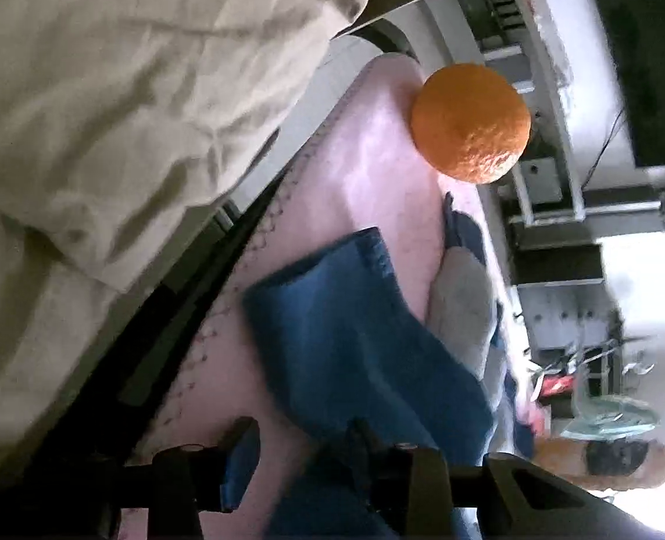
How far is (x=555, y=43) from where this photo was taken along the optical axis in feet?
5.639

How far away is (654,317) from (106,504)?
3.342 m

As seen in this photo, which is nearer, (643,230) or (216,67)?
(216,67)

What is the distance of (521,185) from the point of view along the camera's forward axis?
7.041 ft

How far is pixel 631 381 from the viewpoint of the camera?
2.470 m

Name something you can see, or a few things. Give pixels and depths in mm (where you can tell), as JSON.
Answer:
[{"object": "blue sleeve", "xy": [350, 336]}, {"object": "fruit", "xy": [472, 121], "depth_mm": 301}]

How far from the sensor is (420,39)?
1641 mm

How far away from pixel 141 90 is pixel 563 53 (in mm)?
2297

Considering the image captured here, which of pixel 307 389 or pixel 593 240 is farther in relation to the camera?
pixel 593 240

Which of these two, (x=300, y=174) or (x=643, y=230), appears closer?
(x=300, y=174)

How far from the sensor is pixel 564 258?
7.409 ft

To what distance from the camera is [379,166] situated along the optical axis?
0.917 ft

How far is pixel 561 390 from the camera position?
2613 mm

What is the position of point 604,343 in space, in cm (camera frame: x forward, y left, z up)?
(227.5, -168.3, -39.5)

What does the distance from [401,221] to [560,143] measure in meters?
2.157

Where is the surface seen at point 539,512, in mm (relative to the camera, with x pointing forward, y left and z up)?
(64, -39, -43)

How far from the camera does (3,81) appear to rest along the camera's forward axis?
0.051m

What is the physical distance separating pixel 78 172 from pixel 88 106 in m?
0.014
